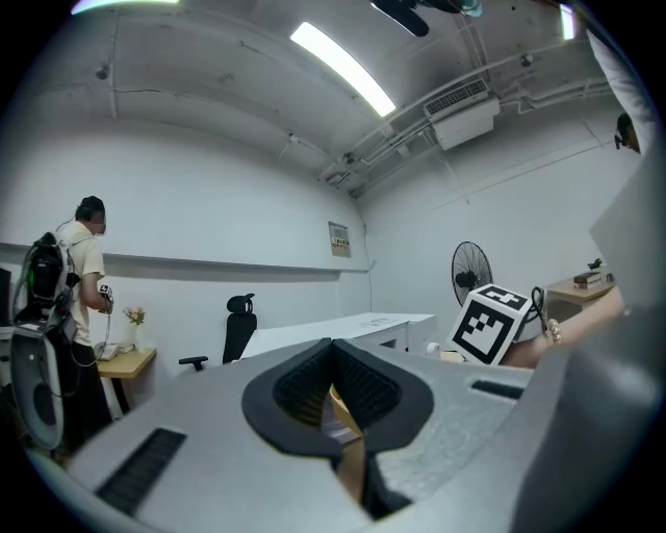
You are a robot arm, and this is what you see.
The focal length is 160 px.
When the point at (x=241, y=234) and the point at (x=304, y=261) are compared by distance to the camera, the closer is the point at (x=241, y=234).
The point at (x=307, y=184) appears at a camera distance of 7.5 ft.
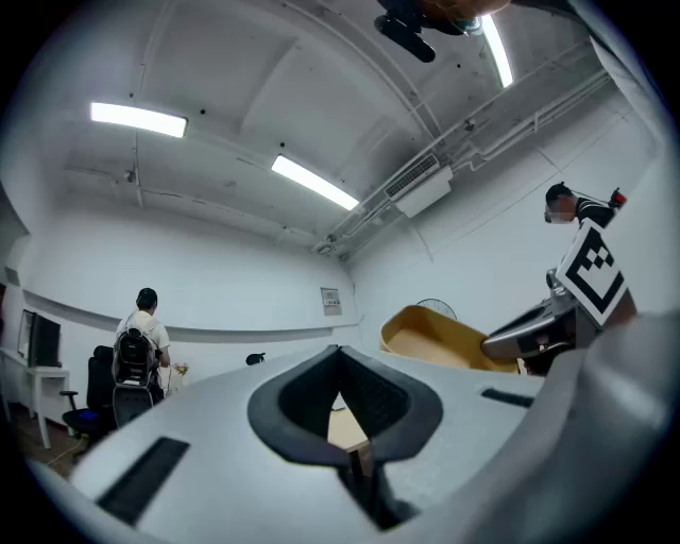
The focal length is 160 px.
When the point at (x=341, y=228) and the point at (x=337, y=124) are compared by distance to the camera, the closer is the point at (x=337, y=124).
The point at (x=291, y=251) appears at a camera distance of 9.9 ft.
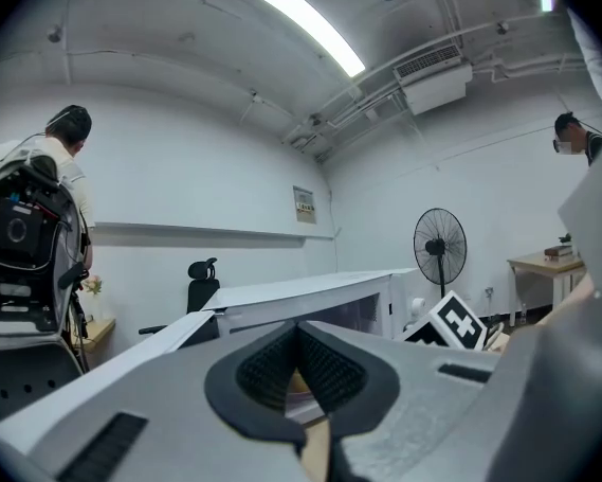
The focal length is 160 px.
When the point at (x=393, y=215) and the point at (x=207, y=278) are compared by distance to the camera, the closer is the point at (x=207, y=278).
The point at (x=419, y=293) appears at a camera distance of 5.9 ft.
